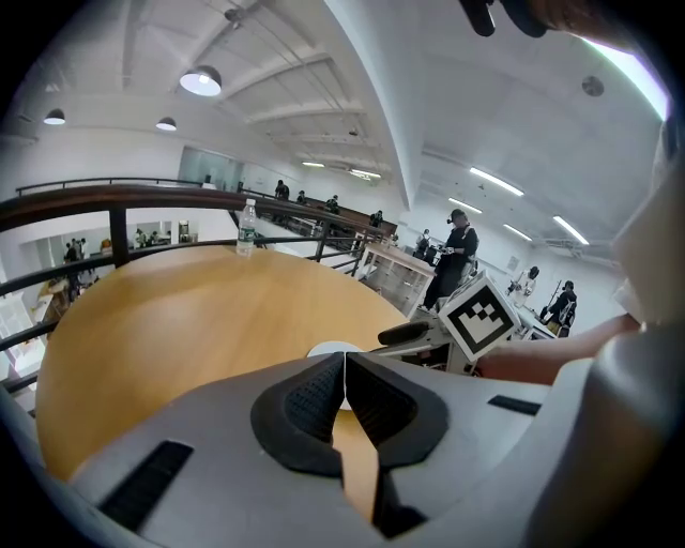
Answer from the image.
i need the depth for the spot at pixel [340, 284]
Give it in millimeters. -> about 684 millimeters
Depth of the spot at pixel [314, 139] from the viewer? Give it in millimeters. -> about 4616 millimeters
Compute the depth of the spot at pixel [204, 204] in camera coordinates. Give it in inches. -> about 19.6 inches
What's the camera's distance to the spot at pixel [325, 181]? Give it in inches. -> about 230.1 inches
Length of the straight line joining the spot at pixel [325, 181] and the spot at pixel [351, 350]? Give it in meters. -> about 6.701 meters
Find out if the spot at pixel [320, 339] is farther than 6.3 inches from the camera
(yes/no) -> yes
